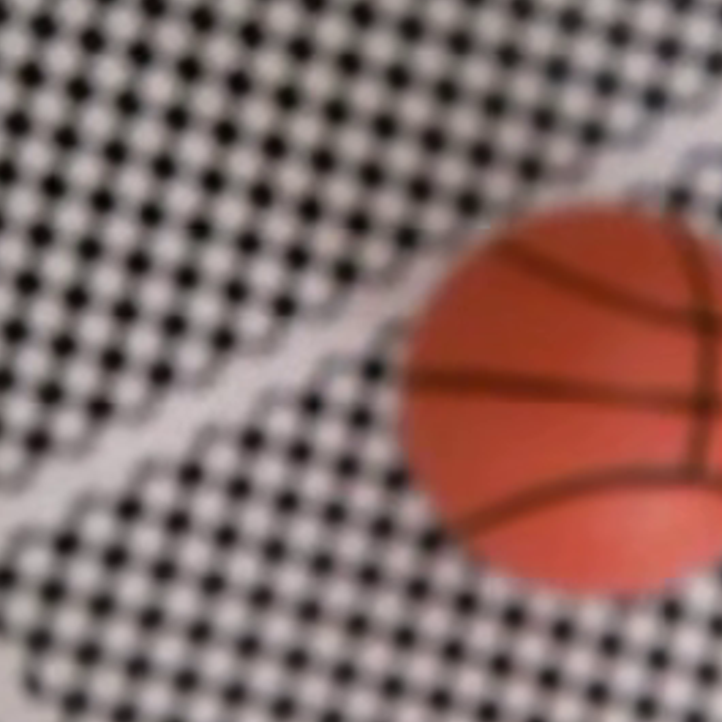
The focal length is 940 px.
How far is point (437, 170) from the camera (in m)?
0.169
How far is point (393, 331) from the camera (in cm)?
17.2
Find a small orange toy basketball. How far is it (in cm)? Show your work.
Location: (603, 374)
Opposite edges: (539, 582), (660, 218)
Size in pixels = √((660 − 539)² + (582 − 218)²) = 384 px
Physical size ≈ 5.0 cm
Depth = focal length × physical size ÷ size in pixels = 940 × 5.0 ÷ 384 = 12.2 cm
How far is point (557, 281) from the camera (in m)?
0.117
